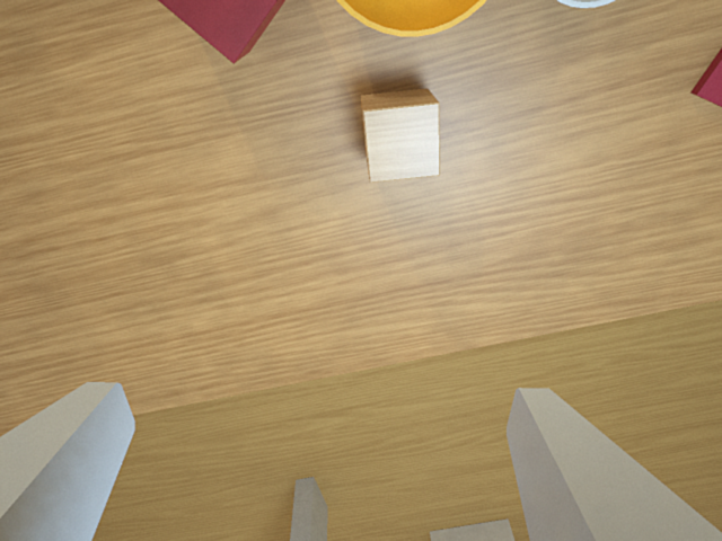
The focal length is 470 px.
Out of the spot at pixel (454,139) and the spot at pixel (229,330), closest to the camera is the spot at pixel (454,139).
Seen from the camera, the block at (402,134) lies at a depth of 30 cm.
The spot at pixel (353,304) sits 43 cm from the camera.
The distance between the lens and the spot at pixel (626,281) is 42 cm.
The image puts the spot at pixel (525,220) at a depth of 39 cm.
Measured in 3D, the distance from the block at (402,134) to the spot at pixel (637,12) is 18 cm.
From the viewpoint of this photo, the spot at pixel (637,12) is 31 cm away.
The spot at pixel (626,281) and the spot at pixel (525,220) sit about 12 cm from each other.
